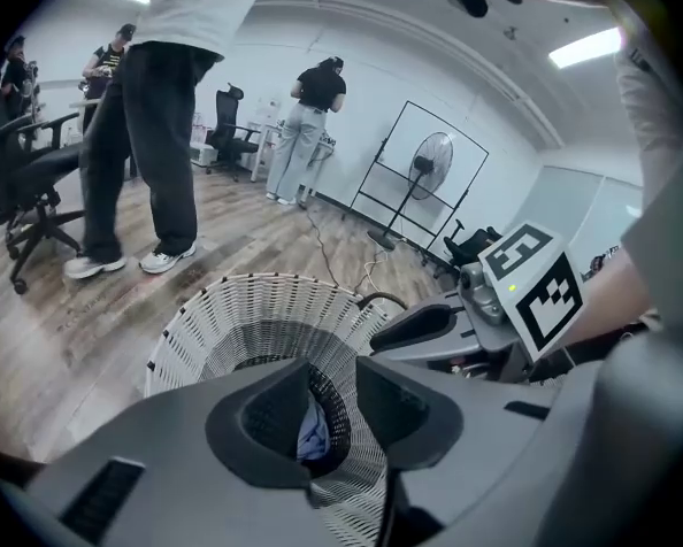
the spot at column 437, row 286 or the spot at column 390, row 172 in front:
the spot at column 437, row 286
farthest of the spot at column 225, row 213 and the spot at column 384, row 277:
the spot at column 384, row 277
depth of the spot at column 461, row 240:
8.3 ft
the spot at column 236, row 345 to the spot at column 225, row 213 straight line:
3.8 ft
